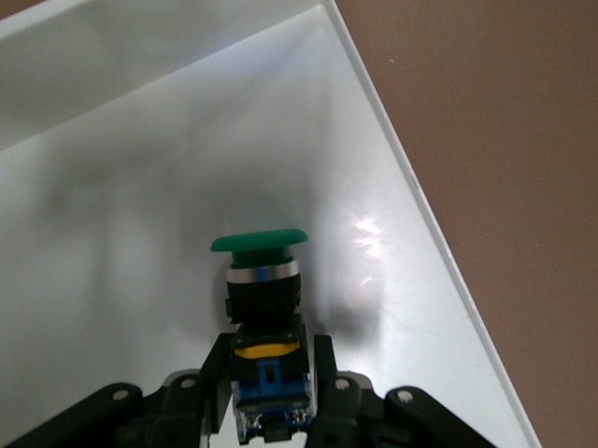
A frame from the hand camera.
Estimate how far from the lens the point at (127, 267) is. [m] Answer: 0.165 m
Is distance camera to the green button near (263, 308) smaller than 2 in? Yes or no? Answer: no
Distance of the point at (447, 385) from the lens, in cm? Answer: 16.5 cm
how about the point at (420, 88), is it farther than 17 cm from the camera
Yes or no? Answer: yes
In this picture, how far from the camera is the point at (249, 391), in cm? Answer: 13.0 cm
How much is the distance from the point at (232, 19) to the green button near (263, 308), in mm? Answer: 118 mm
